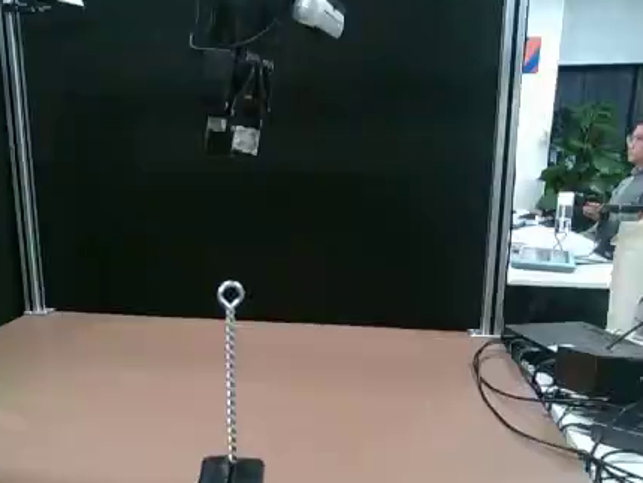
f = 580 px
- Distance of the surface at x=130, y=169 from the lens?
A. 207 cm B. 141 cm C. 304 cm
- B. 141 cm
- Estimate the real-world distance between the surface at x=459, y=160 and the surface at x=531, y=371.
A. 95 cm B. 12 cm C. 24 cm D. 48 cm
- D. 48 cm
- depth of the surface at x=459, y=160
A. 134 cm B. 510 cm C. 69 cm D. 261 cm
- A. 134 cm
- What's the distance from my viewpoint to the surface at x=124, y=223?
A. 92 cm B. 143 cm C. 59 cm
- B. 143 cm
